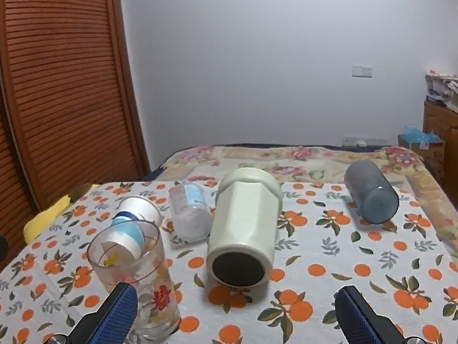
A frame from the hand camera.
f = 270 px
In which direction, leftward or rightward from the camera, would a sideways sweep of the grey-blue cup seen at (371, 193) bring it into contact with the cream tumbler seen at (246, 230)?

Leftward.

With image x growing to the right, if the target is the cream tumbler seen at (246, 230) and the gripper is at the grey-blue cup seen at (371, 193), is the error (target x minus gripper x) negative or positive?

Negative.

